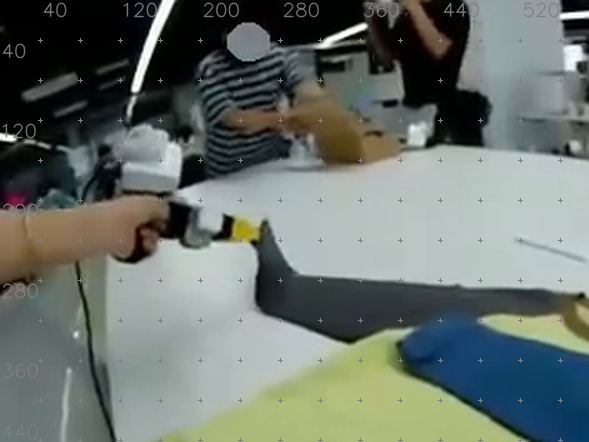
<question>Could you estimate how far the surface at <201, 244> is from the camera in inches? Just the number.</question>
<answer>19.2</answer>
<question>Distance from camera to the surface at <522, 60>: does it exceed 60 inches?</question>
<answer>yes</answer>
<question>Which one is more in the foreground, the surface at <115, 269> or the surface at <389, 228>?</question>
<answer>surface at <389, 228></answer>
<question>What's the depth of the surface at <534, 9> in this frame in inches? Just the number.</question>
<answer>106.9</answer>
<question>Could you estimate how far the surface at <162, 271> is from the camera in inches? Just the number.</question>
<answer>32.4</answer>
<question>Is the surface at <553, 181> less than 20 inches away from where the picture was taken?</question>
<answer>no</answer>
